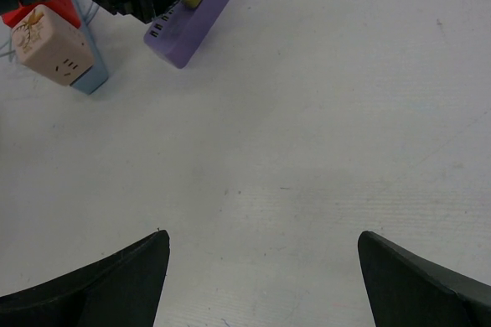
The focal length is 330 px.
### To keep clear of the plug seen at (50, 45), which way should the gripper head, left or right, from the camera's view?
right

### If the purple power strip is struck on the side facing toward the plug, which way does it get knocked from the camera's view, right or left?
right

